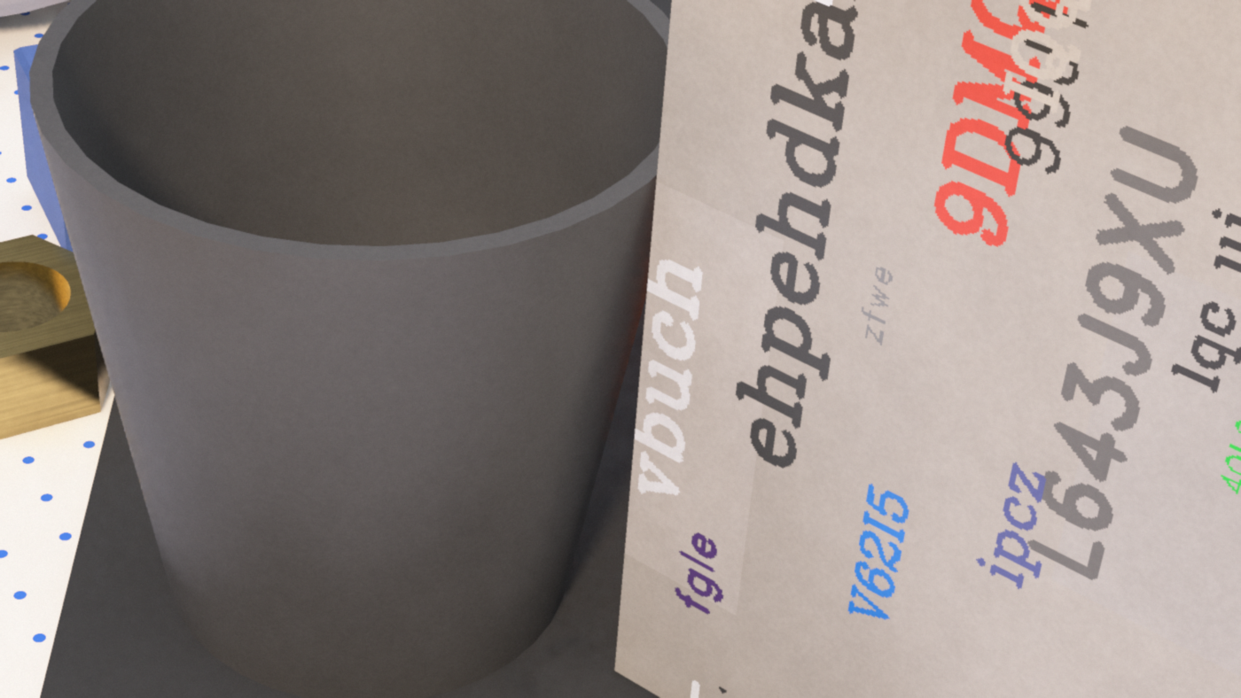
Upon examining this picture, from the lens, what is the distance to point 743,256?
30.3 cm

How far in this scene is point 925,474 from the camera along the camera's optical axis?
0.988 feet

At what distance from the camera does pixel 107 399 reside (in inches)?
16.08

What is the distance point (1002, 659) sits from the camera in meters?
0.308

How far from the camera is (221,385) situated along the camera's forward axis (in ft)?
1.010

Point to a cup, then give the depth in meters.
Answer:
[361,382], 0.303 meters

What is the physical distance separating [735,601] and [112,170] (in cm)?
10.9

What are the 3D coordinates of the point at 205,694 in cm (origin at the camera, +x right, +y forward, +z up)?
(-6.2, 35.3, -5.1)

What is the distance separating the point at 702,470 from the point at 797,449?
0.061ft

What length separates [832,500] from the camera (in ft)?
1.030

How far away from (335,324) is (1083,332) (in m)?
0.092

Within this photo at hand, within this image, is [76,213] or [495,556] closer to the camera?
[76,213]

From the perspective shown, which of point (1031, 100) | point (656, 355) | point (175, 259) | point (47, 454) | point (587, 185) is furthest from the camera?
point (47, 454)

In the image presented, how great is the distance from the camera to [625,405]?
1.357 ft

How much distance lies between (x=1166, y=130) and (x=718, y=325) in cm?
7.6

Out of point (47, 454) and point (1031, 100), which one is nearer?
point (1031, 100)

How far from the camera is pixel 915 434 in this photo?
299mm

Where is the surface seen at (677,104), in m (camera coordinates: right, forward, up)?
(0.007, 0.298, 0.031)
